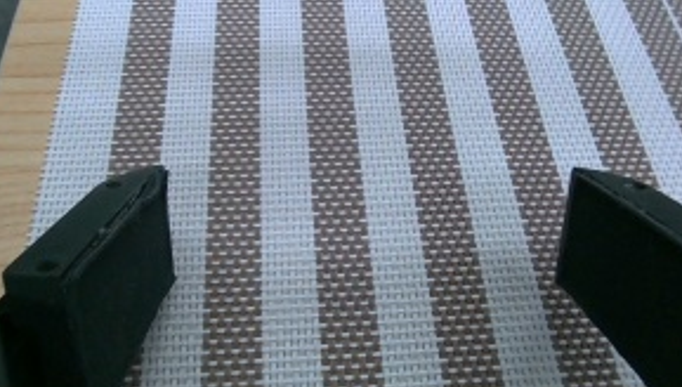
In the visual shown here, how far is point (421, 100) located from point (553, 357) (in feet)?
0.207

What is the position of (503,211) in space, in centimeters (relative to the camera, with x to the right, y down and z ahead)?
(3.6, 0.4, 11.4)

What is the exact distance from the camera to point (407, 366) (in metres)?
0.099

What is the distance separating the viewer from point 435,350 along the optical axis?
0.101 meters

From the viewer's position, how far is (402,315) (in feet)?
0.340

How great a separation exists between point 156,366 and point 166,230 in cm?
2.9

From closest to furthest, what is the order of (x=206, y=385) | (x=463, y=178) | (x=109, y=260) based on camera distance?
1. (x=109, y=260)
2. (x=206, y=385)
3. (x=463, y=178)

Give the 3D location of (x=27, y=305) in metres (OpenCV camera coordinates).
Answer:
(-0.037, 0.013, 0.060)

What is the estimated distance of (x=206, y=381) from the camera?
96mm

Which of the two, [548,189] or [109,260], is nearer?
[109,260]

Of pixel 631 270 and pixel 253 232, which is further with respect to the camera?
pixel 253 232

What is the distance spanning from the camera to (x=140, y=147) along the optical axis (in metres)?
0.115

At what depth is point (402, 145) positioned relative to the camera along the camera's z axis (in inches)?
4.71

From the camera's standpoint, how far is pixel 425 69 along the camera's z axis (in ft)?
0.424

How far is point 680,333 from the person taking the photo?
2.70 inches

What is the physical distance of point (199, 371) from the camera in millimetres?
97

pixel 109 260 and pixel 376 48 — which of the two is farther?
pixel 376 48

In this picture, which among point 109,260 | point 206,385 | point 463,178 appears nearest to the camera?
point 109,260

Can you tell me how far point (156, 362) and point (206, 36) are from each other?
80 millimetres

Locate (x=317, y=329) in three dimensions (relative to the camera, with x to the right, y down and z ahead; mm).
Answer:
(-5, 26, 101)

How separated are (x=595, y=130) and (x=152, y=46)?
0.112 meters

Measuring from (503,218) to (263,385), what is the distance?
61 mm

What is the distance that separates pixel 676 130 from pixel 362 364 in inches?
3.73
